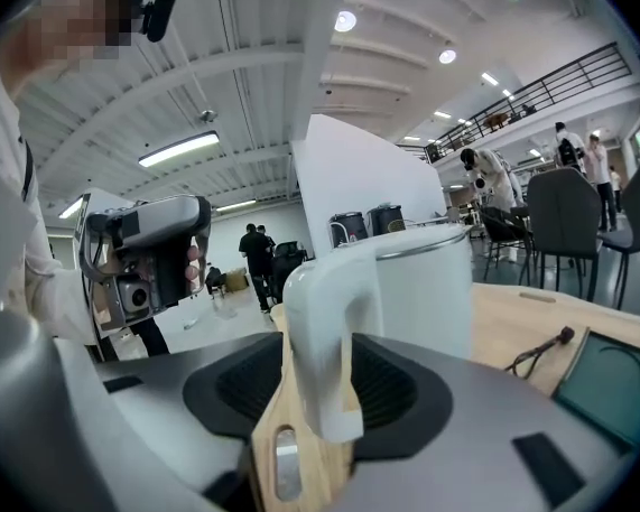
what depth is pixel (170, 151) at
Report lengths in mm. About 1423 mm
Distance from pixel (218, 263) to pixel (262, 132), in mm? About 3612 mm
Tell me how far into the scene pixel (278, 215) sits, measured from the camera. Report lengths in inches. About 183.8 in
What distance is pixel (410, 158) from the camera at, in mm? About 3470 mm
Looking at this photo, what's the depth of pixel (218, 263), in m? About 4.304 m
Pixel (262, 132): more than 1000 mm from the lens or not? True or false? True
